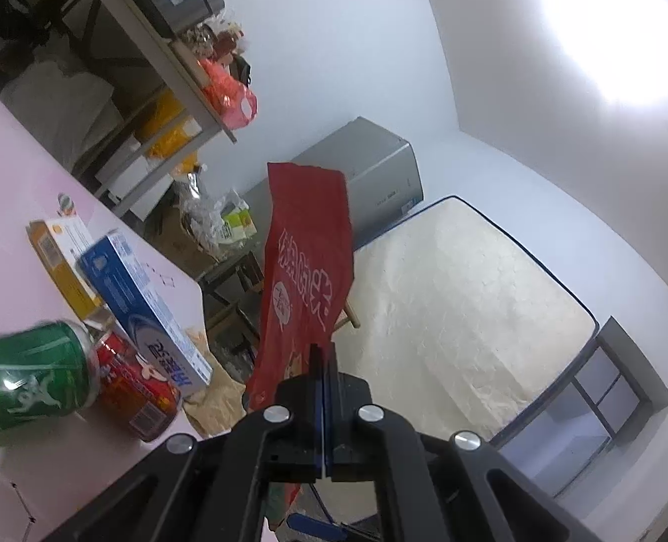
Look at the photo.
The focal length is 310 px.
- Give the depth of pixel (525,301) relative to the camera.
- Its depth is about 159cm.
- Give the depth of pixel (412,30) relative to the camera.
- Its depth is about 194cm.
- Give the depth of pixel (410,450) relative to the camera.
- Its depth is about 6cm.
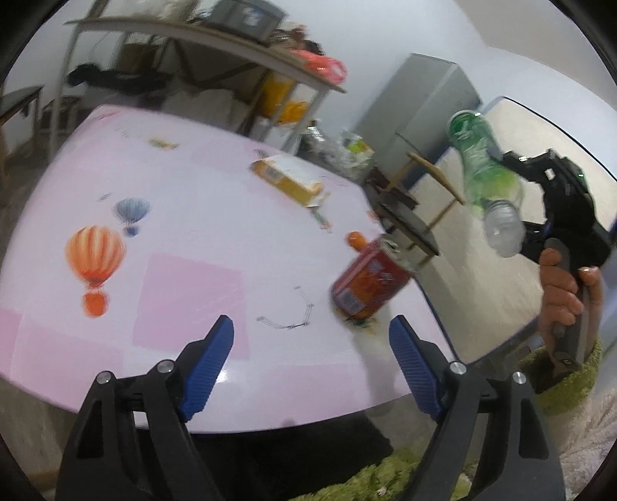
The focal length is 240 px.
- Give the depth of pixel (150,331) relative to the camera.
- Its depth is about 14cm.
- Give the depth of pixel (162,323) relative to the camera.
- Its depth is about 15cm.
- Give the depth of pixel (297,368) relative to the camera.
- Its depth is about 19cm.
